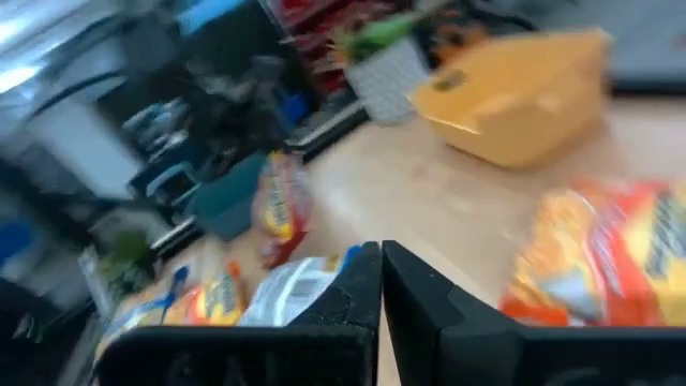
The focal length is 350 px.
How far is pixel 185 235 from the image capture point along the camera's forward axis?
2.304 feet

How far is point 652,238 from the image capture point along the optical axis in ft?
0.61

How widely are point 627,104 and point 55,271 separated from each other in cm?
458.9

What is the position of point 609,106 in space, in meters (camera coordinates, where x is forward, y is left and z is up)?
(0.346, -0.267, 0.089)

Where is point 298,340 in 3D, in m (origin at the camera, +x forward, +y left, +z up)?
(0.035, 0.005, -0.015)

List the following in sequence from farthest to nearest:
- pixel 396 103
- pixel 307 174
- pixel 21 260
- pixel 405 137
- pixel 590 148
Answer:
pixel 21 260 > pixel 307 174 > pixel 396 103 > pixel 405 137 > pixel 590 148

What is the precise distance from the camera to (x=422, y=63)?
619 millimetres

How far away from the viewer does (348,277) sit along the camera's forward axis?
7.8cm

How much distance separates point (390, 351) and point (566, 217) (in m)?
0.15

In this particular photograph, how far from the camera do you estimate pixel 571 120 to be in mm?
319

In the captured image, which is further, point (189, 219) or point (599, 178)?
point (189, 219)

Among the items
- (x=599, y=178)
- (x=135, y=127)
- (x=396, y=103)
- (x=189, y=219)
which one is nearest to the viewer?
(x=599, y=178)

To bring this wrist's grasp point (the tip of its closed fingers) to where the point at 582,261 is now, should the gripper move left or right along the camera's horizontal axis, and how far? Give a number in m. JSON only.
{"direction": "right", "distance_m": 0.126}

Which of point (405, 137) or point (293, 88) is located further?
point (293, 88)

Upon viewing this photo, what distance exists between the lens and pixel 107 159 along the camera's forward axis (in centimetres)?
398.3

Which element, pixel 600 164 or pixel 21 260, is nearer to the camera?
pixel 600 164

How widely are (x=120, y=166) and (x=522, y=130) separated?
4.66 metres

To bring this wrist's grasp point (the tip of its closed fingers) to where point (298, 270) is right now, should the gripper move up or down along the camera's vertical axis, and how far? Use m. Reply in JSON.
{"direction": "down", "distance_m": 0.053}

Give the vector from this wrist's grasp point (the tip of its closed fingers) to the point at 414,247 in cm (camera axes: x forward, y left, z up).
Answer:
(22.8, -5.7, -3.2)

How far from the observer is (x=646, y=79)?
12.84 inches

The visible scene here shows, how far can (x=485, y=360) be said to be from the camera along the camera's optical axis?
0.04m

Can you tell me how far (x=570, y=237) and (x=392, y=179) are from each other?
26.9 cm

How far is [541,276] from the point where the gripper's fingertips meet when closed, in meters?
0.15

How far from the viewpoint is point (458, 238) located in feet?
1.03

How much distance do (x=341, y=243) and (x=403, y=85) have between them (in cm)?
32.9

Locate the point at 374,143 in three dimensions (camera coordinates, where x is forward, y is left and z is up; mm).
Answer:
(615, -53, 92)

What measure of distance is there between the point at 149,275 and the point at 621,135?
69.3 cm
